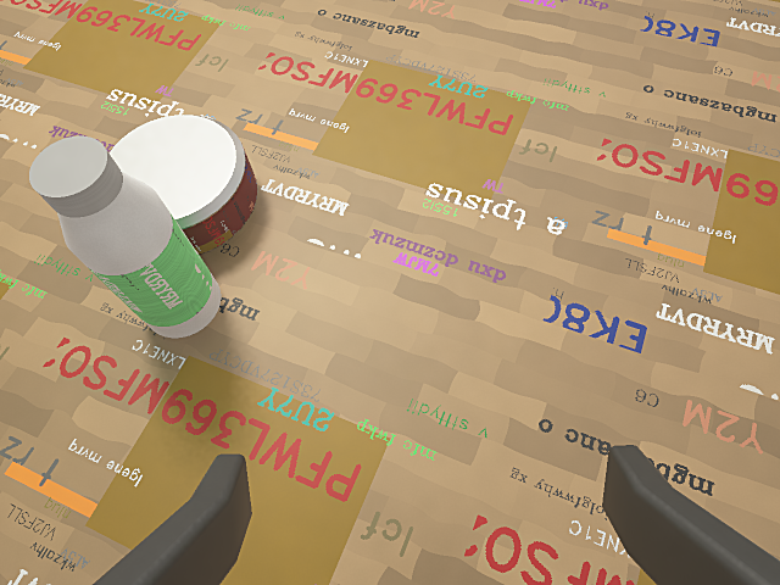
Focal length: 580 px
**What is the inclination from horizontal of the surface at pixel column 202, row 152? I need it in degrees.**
approximately 0 degrees

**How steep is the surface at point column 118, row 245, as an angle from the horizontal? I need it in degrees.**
approximately 69 degrees

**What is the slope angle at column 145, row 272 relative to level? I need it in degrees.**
approximately 90 degrees

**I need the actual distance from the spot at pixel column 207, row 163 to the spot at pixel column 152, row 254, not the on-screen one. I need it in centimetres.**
approximately 9.1 cm

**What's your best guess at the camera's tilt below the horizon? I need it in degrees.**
approximately 62 degrees

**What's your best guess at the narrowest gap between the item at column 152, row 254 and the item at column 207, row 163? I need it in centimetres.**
approximately 0.4 cm

